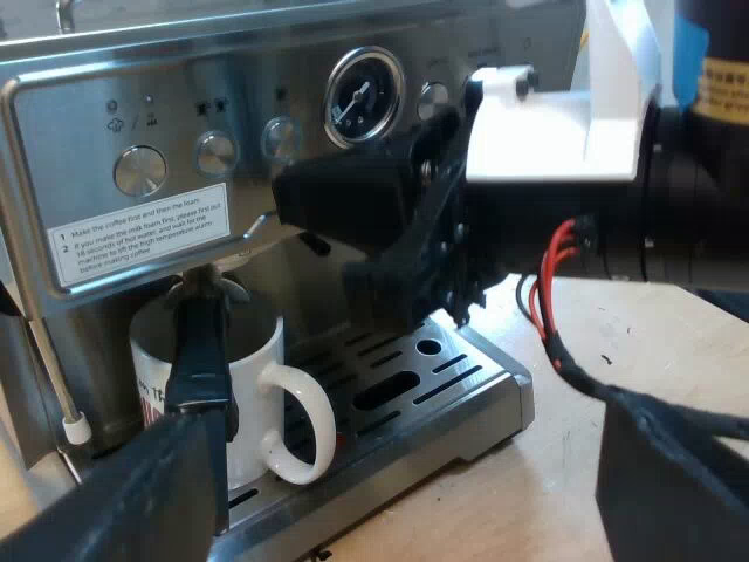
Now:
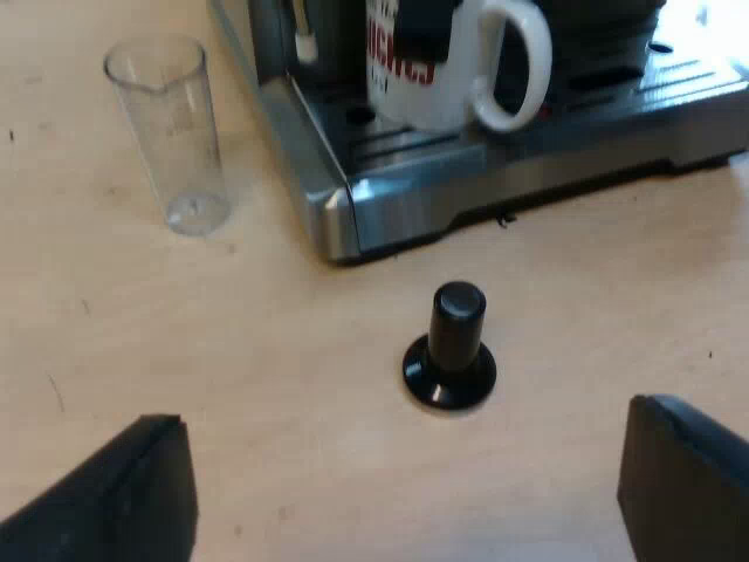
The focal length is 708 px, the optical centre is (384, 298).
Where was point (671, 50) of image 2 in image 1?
[439, 348]
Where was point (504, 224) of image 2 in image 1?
[320, 561]
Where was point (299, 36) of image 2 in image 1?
[67, 424]
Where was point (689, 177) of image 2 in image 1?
[482, 463]
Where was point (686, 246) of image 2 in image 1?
[496, 545]
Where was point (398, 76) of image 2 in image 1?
hidden
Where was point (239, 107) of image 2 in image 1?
[5, 473]
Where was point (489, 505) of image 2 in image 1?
out of view
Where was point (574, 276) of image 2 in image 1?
out of view
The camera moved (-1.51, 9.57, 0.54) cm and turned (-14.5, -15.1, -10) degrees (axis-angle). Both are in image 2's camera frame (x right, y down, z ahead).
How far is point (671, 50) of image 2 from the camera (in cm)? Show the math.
In image 1: (439, 348)
Lens distortion: small
Corrected for the turn = (439, 348) rotated by (14.5, 15.1, 10) degrees = (643, 192)
Shift in y = 192 - 50 = 142 px
Pixels from centre = 192 - 298 = -106 px
Depth = (focal length * move down - pixels from centre * move ahead) / shift = (708 * 9.57 - (-106) * 0.54) / 142 = (6775.56 - (-57.24)) / 142 = 6832.8 / 142 = 48.1 cm
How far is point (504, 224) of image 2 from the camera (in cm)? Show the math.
In image 1: (320, 561)
Lens distortion: small
Corrected for the turn = (320, 561) rotated by (14.5, 15.1, 10) degrees = (479, 373)
Shift in y = 373 - 224 = 149 px
Pixels from centre = 373 - 298 = 75 px
Depth = (focal length * move down - pixels from centre * move ahead) / shift = (708 * 9.57 - 75 * 0.54) / 149 = (6775.56 - 40.5) / 149 = 6735.06 / 149 = 45.2 cm
